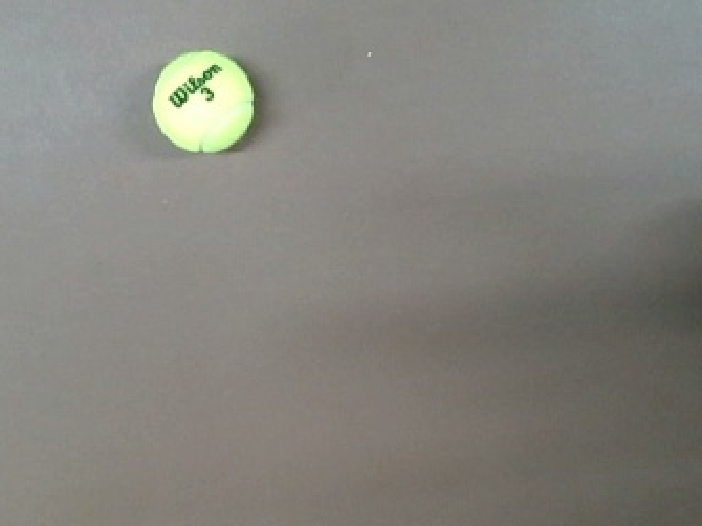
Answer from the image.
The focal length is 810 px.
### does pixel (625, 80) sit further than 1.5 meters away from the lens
No.

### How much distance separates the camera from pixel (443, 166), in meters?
0.615

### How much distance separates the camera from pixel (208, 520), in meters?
0.646

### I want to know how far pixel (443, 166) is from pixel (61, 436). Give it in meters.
0.365

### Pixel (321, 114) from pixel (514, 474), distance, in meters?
0.323

